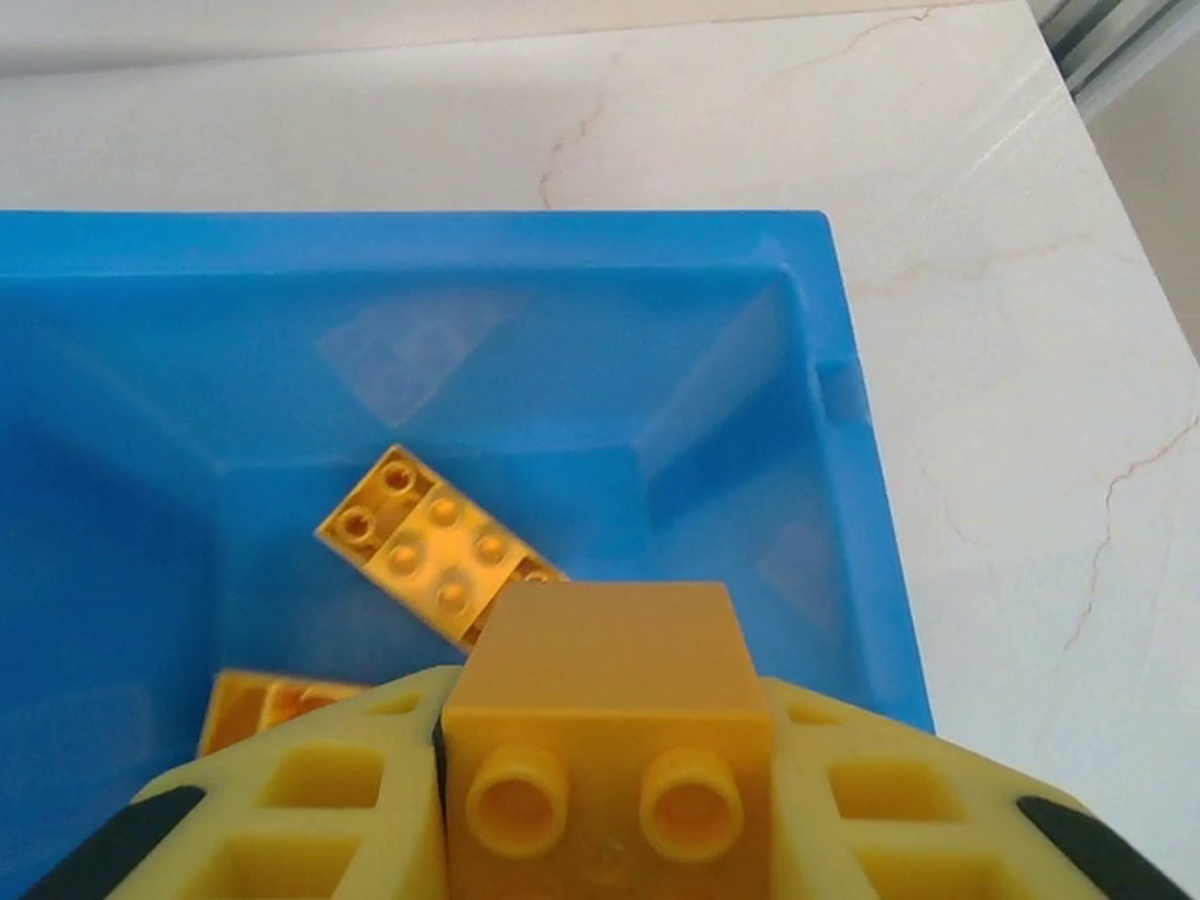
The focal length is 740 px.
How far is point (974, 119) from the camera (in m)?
0.31
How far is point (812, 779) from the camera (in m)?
0.07
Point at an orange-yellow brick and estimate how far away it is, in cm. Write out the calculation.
Location: (606, 717)
Endpoints: (447, 741), (771, 741)
Apparent size = 771 - 447 = 324 px
True size: about 3.1 cm
Depth = focal length * true size / apparent size = 740 * 3.1 / 324 = 7.1 cm
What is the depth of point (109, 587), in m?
0.14
